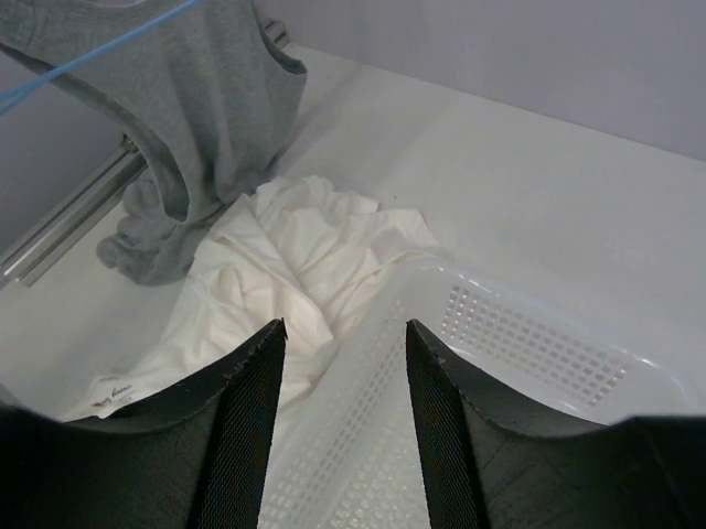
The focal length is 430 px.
Please estimate the fingertips' distance from the grey garment at pixel column 202, row 90. Use cm.
40.3 cm
